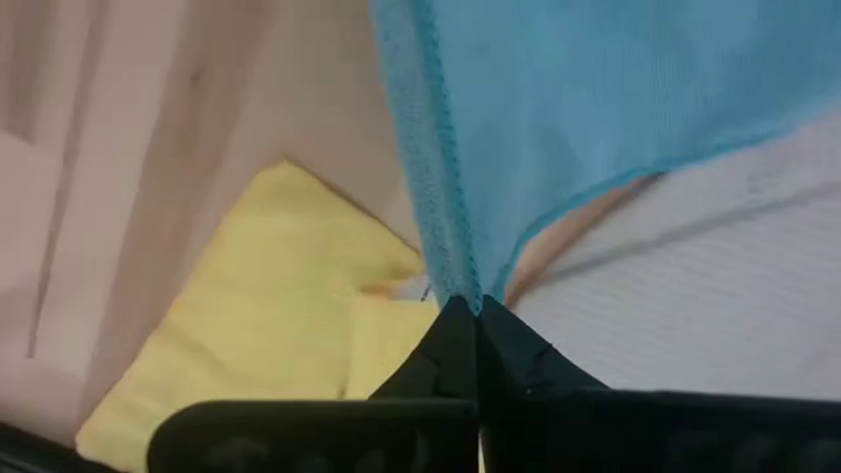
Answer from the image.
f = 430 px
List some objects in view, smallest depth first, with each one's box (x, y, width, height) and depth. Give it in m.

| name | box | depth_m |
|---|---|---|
| white cloth | [516, 116, 325, 283] | 0.244 |
| yellow cloth | [76, 163, 360, 309] | 0.263 |

